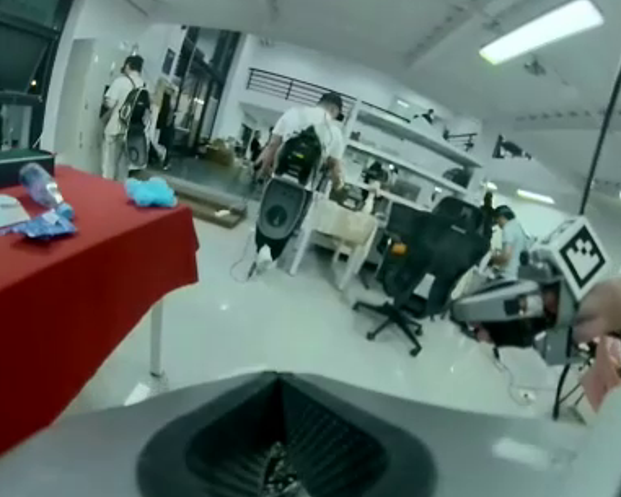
front-most of the surface at (409, 69), the surface at (59, 209): surface at (59, 209)
front-most of the surface at (167, 95), the surface at (61, 387): surface at (61, 387)
front-most of the surface at (457, 87), the surface at (157, 147): surface at (457, 87)
the surface at (471, 285) depth value (metres): 2.55
